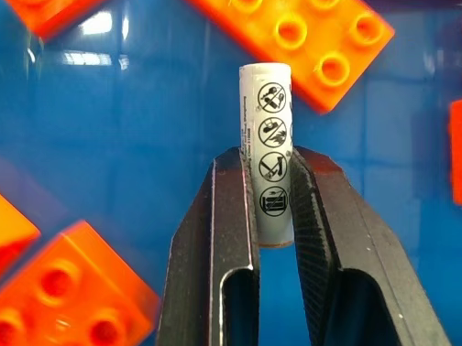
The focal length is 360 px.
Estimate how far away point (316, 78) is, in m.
0.105
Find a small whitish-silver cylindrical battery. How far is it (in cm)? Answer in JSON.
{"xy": [265, 82], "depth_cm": 9.1}
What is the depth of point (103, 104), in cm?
11.1
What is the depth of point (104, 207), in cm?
10.8
